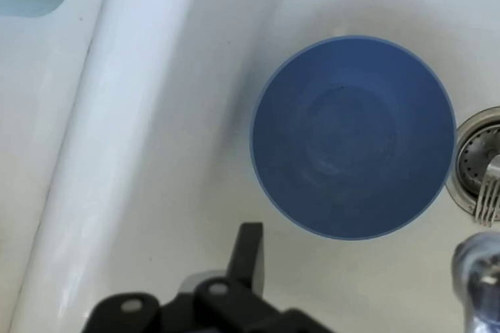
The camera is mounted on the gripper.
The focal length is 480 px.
<question>Which horizontal direction must the blue bowl at (353, 136) itself travel to be centred in the picture?
Options: right | left</question>
<answer>left</answer>
<question>Quick check: is the blue bowl at (353, 136) less than 300 millimeters wide?
Options: Yes | No</question>
<answer>Yes</answer>
